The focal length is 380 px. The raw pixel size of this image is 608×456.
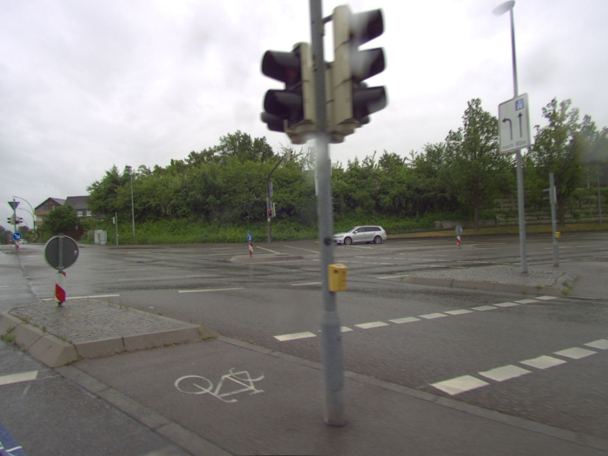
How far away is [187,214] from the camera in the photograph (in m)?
40.5

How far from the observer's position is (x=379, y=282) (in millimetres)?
10891

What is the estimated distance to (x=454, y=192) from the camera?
138ft

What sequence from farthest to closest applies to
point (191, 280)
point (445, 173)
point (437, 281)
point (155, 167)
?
1. point (155, 167)
2. point (445, 173)
3. point (191, 280)
4. point (437, 281)

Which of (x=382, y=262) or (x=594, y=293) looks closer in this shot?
(x=594, y=293)

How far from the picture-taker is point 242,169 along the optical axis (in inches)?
1622

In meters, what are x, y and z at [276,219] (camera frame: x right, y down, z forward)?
(-2.90, -0.86, 39.37)

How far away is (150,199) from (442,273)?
37645mm

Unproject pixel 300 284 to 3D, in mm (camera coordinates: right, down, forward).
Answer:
(-109, 1522, 10536)

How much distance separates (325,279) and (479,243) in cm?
1935

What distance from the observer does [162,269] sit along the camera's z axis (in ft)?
47.8

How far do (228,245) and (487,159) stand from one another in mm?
23767

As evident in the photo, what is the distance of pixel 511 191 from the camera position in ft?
144

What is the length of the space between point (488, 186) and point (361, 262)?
82.3 feet

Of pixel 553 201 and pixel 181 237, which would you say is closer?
pixel 181 237

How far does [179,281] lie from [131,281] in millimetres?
1418

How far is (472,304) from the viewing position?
75.4ft

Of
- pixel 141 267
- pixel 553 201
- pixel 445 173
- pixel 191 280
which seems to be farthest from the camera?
pixel 553 201

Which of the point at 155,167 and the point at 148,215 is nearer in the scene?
the point at 148,215

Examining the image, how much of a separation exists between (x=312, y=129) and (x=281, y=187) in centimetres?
3838

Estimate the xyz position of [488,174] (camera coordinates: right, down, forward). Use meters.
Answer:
(16.68, -4.71, 35.27)

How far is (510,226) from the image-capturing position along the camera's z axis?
40.4 meters

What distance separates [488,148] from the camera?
3446 cm
